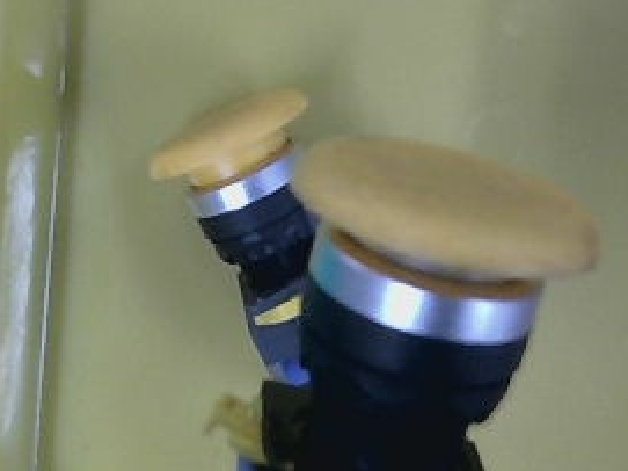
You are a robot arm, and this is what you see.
1. Would the surface at column 469, row 198 be more than 9.2 cm from the camera in this shot? Answer yes or no.
yes
2. Seen from the camera, which is farther off, the surface at column 12, row 98 or the surface at column 429, row 230?
surface at column 12, row 98
3. The surface at column 392, row 179 or the surface at column 144, row 388: which one is nearer the camera?
surface at column 392, row 179
4. How far does the surface at column 286, row 446 lie from the point of view of this shot? I need it in cm. Digits only.
15.3
5. Quick one: depth of the surface at column 564, row 270? I need it in cm. Digits only.
15.0
6. Now find how far the surface at column 429, row 230 is from the surface at column 564, row 270. I need it in cm. Digits only.
2.1
